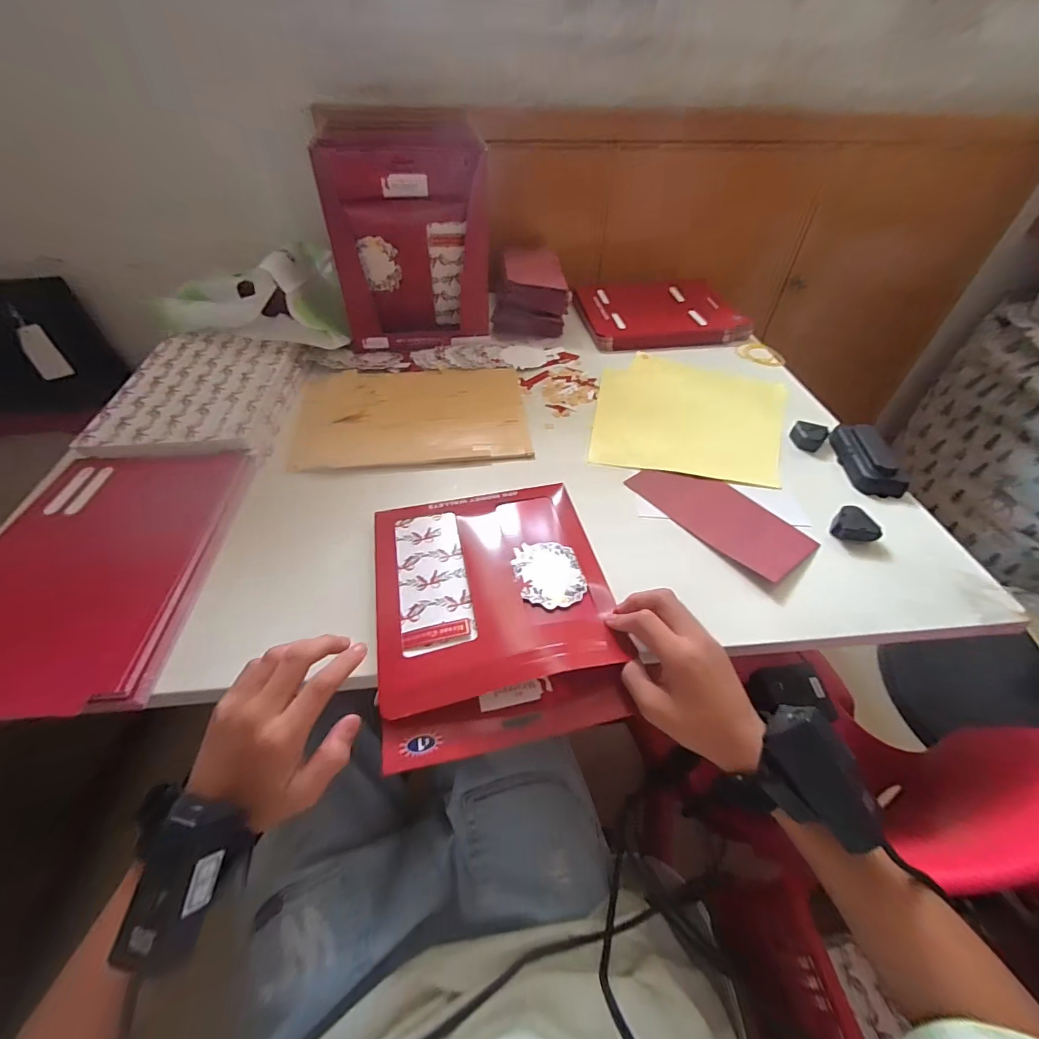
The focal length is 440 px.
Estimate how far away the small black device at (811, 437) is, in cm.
53.9
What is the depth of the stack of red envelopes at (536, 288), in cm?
72.8
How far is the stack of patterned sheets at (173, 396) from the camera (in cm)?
55.3
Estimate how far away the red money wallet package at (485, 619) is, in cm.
38.5
